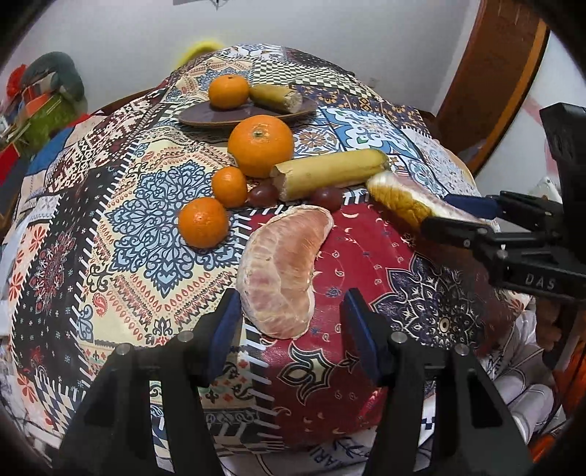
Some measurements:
Operator: How far away from the viewer does point (443,136) sit? Use meters.
Robot: Somewhere near 1.617m.
Operator: How much distance separates the camera from the dark plate at (205,116)? Use meters.
Robot: Its depth is about 0.261m.
Operator: Estimate depth: the peeled pink pomelo segment at (282,270). Use meters.
Robot: About 0.126m from the camera.
Operator: Tell me how far into the scene the patterned tablecloth at (139,226) sits, measured from the camera. Use meters.
Robot: Looks like 0.152m.
Operator: Verify: the half banana at (329,171) has smaller depth from the camera than point (197,95). Yes or no?
Robot: Yes.
Operator: What's the z-distance of point (436,258) from the camera? Use meters.
Robot: 0.157m or so.
Operator: How far into the scene is point (362,53), counting from the camera? Use meters.
Robot: I'd estimate 1.186m.
